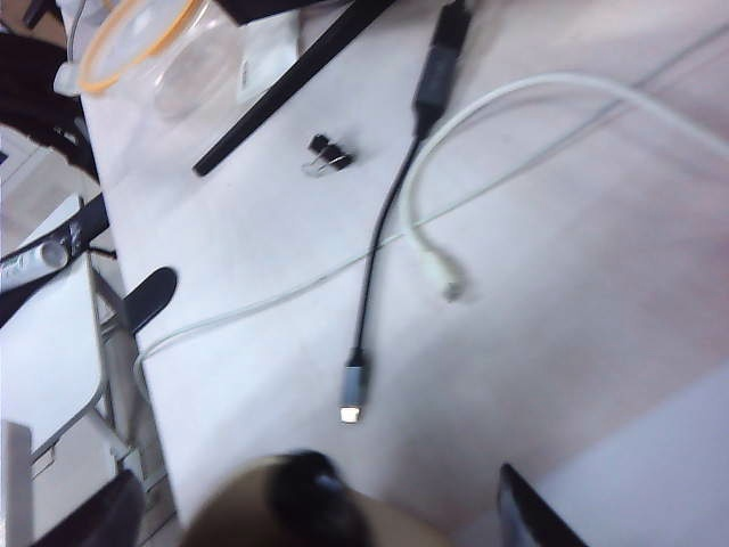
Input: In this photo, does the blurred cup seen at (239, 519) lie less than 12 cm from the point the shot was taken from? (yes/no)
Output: no
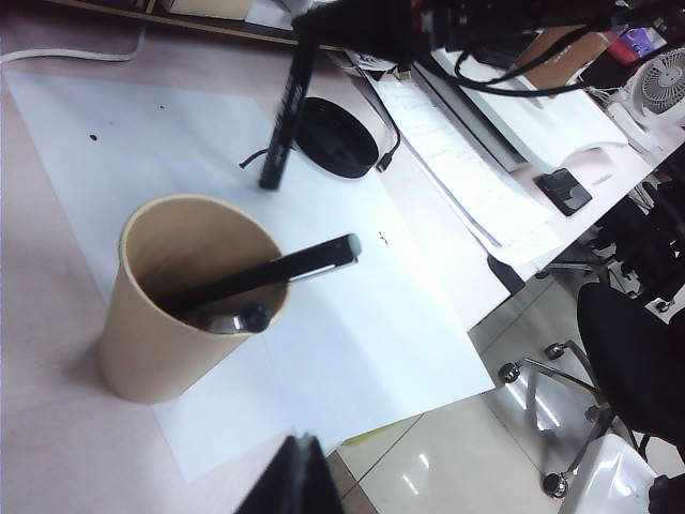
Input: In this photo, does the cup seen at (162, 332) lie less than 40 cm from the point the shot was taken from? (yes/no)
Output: yes
